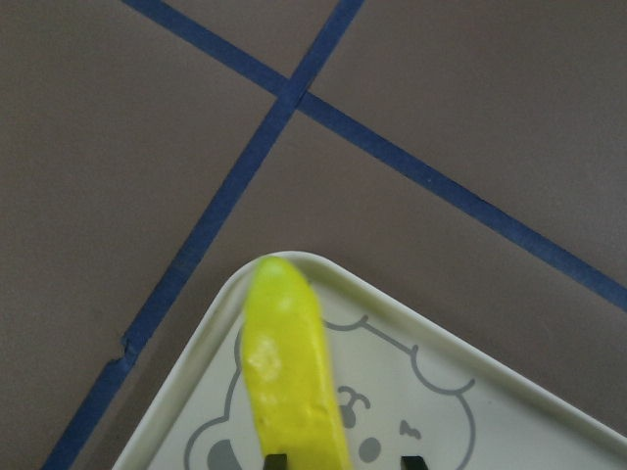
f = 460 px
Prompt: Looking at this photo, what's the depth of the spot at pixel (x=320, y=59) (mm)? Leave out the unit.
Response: 210

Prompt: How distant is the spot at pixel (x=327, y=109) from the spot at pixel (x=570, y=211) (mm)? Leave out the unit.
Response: 122

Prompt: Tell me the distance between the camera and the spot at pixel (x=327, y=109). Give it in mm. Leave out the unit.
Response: 208

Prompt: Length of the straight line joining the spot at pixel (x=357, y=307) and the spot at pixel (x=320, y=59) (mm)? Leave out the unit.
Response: 115

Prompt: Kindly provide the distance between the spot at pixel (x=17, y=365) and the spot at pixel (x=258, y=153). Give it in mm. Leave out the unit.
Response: 135

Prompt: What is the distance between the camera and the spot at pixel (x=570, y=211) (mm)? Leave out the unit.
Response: 211

